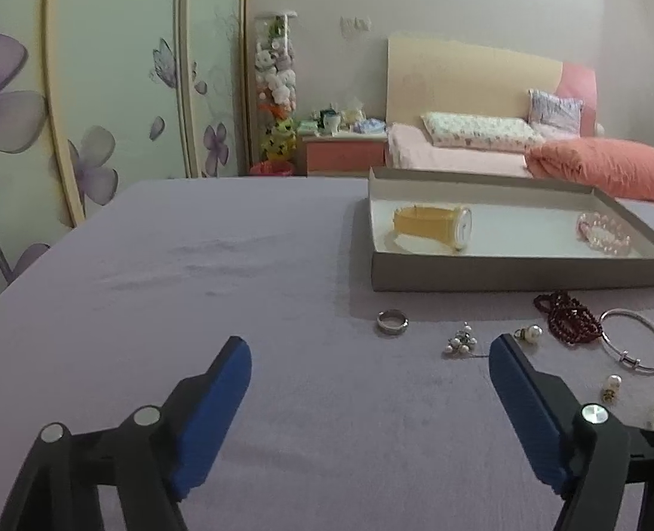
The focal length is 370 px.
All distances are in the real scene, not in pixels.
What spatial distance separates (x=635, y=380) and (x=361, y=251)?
0.836ft

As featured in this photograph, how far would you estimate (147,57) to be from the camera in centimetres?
103.5

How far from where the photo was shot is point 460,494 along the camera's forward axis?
0.464 feet

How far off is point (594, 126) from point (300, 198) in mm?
2499

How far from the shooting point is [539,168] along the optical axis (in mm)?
1372

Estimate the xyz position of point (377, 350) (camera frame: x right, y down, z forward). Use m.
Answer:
(0.032, 0.055, 0.230)

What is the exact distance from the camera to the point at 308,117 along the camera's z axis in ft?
7.16

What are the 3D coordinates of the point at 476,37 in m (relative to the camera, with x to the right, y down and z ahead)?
(0.887, -1.413, 1.812)

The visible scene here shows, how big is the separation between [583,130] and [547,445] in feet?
8.67

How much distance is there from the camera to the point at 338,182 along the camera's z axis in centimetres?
49.2

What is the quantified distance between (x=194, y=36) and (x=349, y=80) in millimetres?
1049

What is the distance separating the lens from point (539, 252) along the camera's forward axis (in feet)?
1.05

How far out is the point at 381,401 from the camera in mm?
195

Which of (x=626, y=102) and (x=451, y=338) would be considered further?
(x=626, y=102)

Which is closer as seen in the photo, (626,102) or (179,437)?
(179,437)

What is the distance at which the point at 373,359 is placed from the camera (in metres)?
0.22

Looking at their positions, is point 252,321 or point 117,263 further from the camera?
point 117,263

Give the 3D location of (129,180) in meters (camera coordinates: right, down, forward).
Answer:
(-0.657, -0.265, 1.059)

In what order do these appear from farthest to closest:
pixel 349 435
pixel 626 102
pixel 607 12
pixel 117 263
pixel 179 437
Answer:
pixel 626 102 > pixel 607 12 > pixel 117 263 > pixel 349 435 > pixel 179 437

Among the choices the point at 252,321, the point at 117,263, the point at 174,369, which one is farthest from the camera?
the point at 117,263

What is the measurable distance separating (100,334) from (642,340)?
423 mm

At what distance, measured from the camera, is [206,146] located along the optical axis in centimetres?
162.8

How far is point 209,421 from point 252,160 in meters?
2.37
